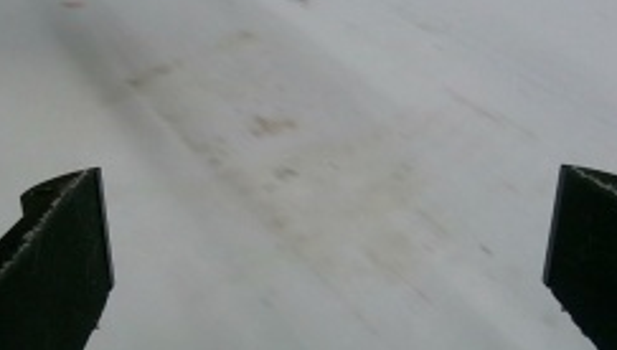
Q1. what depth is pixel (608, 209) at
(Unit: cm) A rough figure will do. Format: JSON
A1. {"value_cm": 9}

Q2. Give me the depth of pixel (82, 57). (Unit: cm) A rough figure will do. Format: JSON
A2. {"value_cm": 29}

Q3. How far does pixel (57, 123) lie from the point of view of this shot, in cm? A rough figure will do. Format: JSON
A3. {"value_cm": 25}

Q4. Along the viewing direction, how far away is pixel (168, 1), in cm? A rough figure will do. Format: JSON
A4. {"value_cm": 33}

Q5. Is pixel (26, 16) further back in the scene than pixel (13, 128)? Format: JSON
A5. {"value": true}

